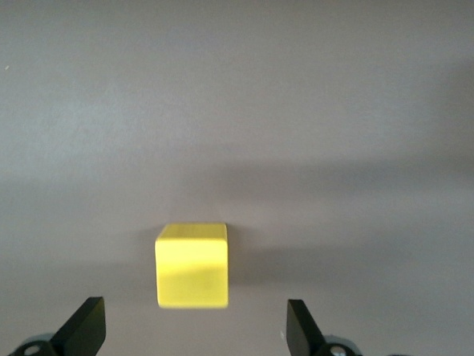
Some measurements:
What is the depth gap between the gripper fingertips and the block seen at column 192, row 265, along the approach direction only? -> 5.0 centimetres
